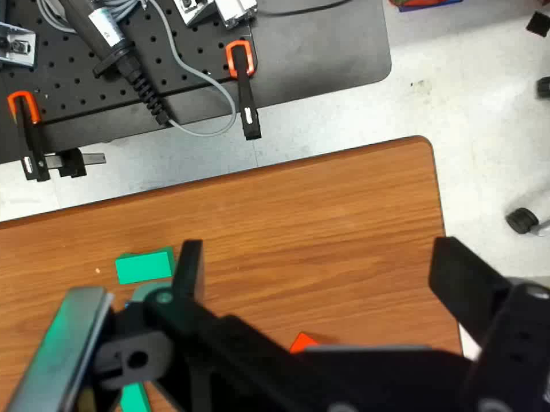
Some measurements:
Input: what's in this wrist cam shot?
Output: A black gripper over a wood-grain table with green blocks and a partly hidden orange-red object, next to a dark perforated surface with clamps and a cable.
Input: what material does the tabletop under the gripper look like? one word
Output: Wood
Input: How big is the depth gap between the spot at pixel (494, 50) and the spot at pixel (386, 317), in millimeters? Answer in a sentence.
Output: The gap is 675 mm.
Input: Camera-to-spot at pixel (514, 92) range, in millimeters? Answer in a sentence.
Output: It's 1204 mm away.
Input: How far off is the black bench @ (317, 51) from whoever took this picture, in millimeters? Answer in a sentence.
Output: The depth is 485 mm.
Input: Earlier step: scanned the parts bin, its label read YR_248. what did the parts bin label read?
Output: YR_248
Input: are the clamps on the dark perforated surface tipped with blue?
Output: No, they're tipped with orange.
